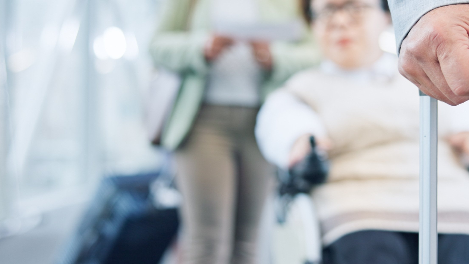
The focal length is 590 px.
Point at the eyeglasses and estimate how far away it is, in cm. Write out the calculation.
Pixel: (344, 7)
Edge pixels: (312, 15), (374, 6)
Size in the image = sqrt((374 - 312)^2 + (15 - 6)^2) = 63 px
Actual size ≈ 14.5 cm
Distance from the camera = focal length * actual size / size in the image = 590 * 14.5 / 63 = 135.8 cm
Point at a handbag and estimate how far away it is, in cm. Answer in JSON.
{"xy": [167, 81], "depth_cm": 148.8}
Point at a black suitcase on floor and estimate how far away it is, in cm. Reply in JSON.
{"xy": [119, 237], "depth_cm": 173.1}
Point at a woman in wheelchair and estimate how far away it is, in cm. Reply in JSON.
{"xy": [374, 157], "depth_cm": 120.6}
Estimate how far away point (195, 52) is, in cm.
140.1
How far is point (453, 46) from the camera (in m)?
0.612
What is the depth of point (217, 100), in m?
1.436
